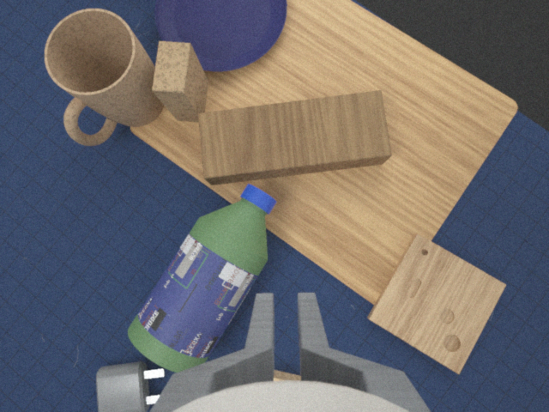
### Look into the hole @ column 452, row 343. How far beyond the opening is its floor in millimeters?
5

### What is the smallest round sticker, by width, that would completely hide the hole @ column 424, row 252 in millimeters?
6

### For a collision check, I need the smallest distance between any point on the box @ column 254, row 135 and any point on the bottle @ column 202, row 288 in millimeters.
10

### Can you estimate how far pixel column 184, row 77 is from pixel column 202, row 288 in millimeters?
172

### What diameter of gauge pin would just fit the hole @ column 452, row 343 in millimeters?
15

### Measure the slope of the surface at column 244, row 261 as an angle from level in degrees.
38

